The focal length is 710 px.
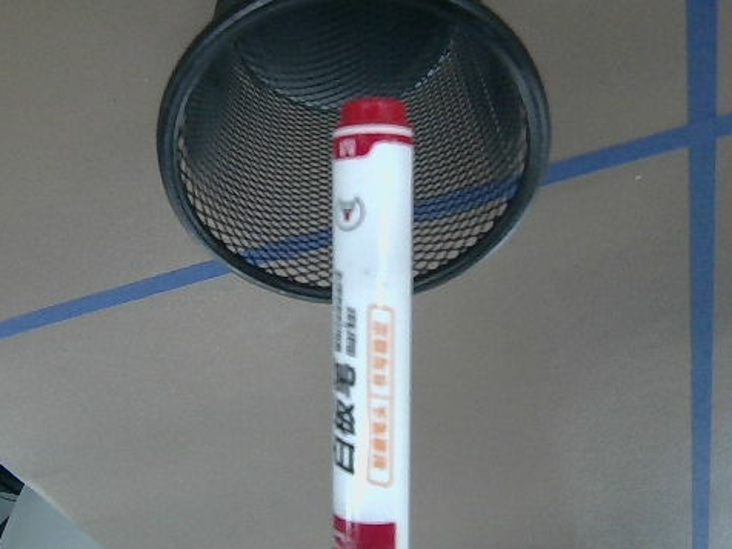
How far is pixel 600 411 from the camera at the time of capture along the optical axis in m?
0.406

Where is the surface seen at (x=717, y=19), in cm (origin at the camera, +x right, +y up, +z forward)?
(12.0, 8.7, 25.4)

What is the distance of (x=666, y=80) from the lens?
0.270 m

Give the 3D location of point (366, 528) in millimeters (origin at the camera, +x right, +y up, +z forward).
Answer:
(0, -44, 124)

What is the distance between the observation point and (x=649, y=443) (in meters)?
0.428

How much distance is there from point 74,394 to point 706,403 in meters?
0.347

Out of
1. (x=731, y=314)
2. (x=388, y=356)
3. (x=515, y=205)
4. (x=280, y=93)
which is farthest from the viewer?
(x=731, y=314)

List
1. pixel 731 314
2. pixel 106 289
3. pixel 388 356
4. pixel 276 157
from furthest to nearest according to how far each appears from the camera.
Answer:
pixel 731 314 → pixel 106 289 → pixel 276 157 → pixel 388 356

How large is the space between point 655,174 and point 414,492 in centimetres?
25.8

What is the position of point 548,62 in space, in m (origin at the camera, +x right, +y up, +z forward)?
(0.065, 0.076, 0.262)

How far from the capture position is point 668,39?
0.258m

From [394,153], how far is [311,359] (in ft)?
0.857

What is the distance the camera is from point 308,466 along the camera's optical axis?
0.436m

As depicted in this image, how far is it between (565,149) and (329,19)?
0.107 m

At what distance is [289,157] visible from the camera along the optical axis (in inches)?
9.41

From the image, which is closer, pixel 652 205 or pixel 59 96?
pixel 59 96

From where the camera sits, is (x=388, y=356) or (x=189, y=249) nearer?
(x=388, y=356)

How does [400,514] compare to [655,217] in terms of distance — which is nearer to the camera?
[400,514]

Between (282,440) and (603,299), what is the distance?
19.6 cm

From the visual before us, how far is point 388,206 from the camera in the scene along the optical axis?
4.65 inches

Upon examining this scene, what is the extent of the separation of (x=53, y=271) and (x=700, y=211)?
286mm

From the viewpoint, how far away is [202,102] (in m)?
0.186

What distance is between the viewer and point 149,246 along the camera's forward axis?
0.314 metres
